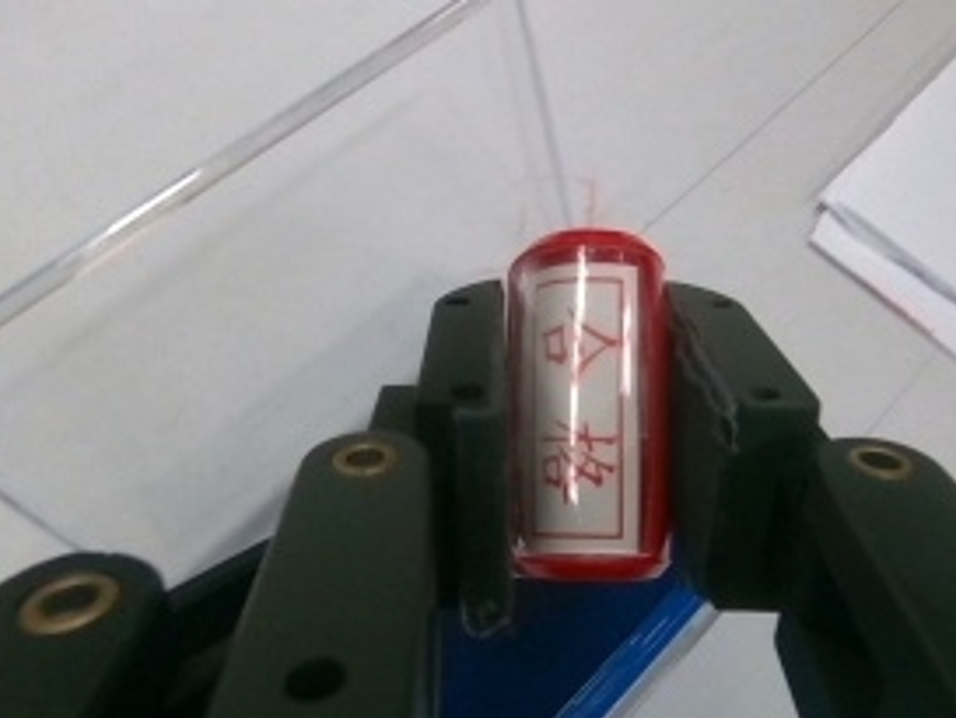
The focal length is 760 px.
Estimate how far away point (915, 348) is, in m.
0.23
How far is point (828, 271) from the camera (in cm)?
24.1
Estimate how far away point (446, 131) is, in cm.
25.2
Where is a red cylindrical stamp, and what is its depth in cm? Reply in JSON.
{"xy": [586, 334], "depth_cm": 10.3}
